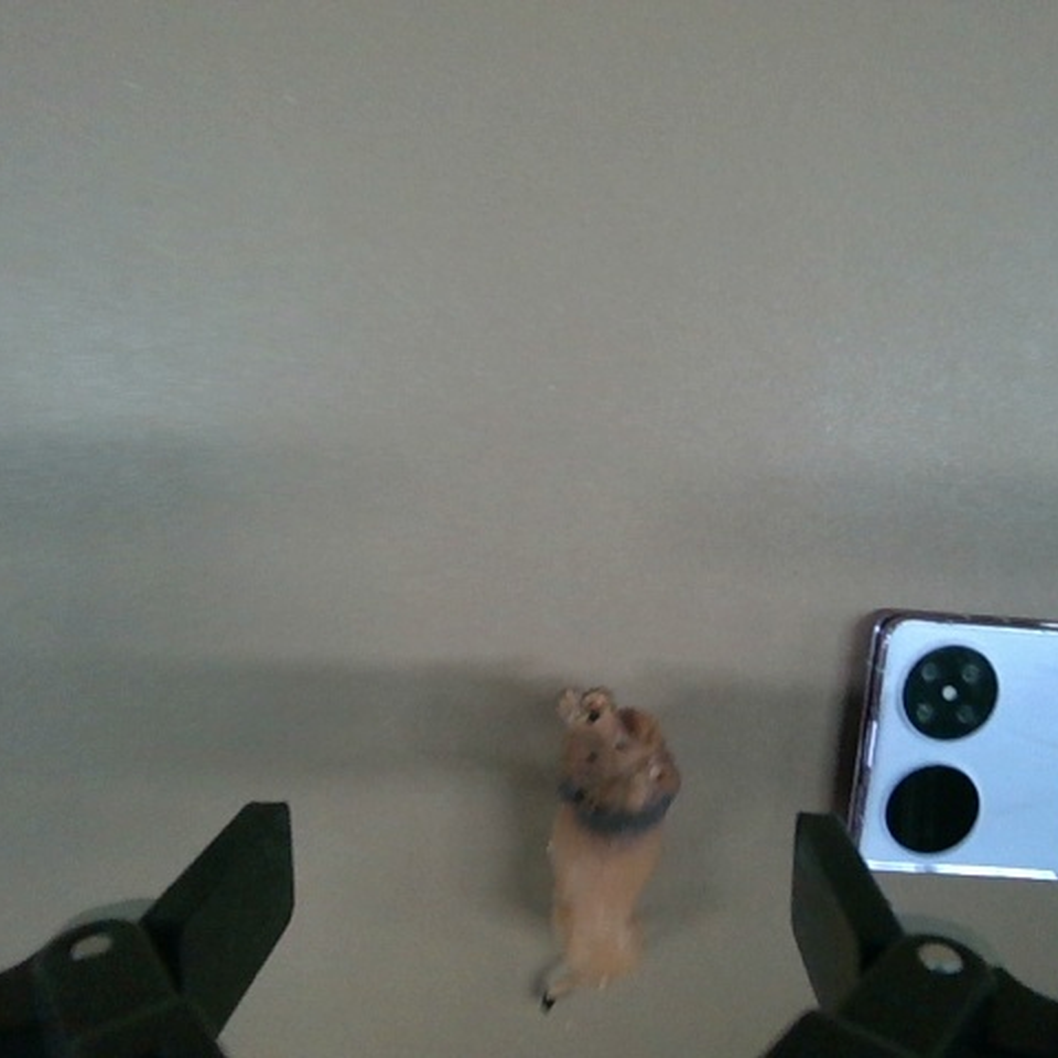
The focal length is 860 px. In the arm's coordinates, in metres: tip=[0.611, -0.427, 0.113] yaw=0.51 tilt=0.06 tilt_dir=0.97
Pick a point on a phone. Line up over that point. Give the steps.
Phone: at (979, 704)
Spot straight below the gripper: (548, 706)
Error right in the picture ≈ 0.136 m
Error up in the picture ≈ 0.001 m
Picture right, in the arm's axes = (cos(yaw), sin(yaw)) = (cos(0.51), sin(0.51)) = (0.873, 0.488)
Picture up, in the arm's axes = (-sin(yaw), cos(yaw)) = (-0.488, 0.873)
Move = error right × picture right + error up × picture up = 0.136 × (0.873, 0.488) + 0.001 × (-0.488, 0.873) = (0.118, 0.067) m
Target = tip + move = (0.611, -0.427) + (0.118, 0.067) = (0.729, -0.360) m
Length of the move = √(0.118² + 0.067²) = 0.136 m
Lined up to begin with (within 0.02 m)? 0.136 ≥ 0.02, so no
